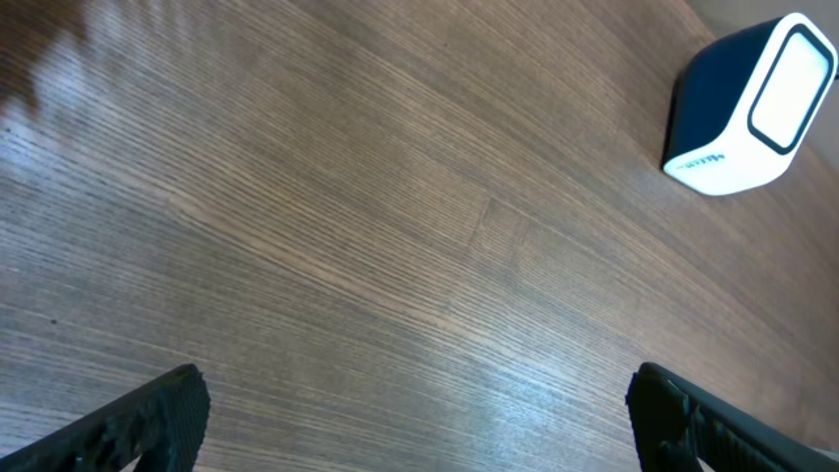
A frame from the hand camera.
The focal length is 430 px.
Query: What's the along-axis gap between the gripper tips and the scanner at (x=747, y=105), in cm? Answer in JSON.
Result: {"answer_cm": 25.6}
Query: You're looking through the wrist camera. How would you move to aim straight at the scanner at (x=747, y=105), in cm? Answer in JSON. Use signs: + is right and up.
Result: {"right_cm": 24.5, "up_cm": 2.2}
